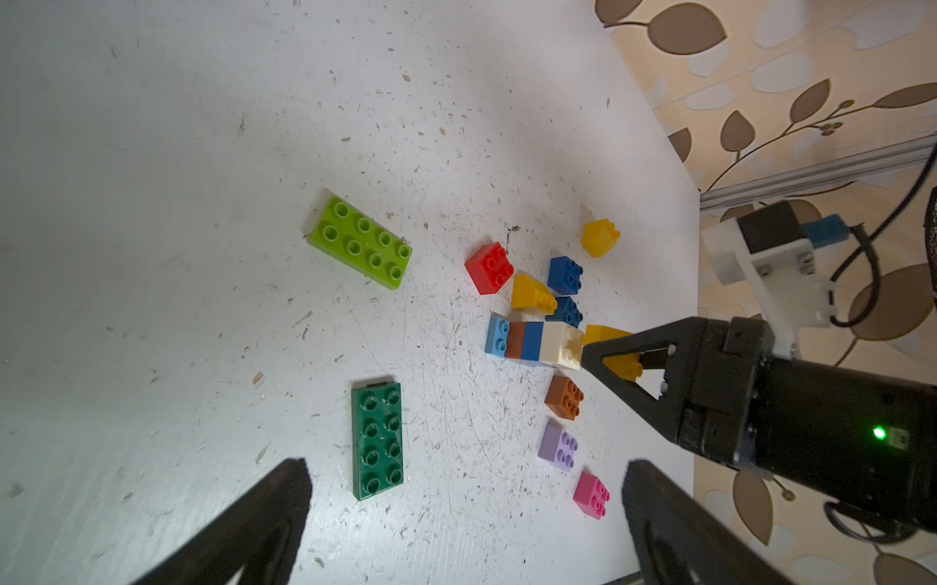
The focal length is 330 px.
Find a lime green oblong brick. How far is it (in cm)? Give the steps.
Pixel: (349, 236)
Opposite edges: (319, 218), (406, 268)
Size in pixels = √((406 − 319)² + (268 − 218)²) = 100 px
True size ≈ 6.3 cm
Distance from the camera = focal length × true size ÷ size in pixels = 330 × 6.3 ÷ 100 = 20.8 cm
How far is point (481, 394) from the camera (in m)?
0.286
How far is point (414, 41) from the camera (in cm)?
26.4
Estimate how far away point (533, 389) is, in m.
0.332
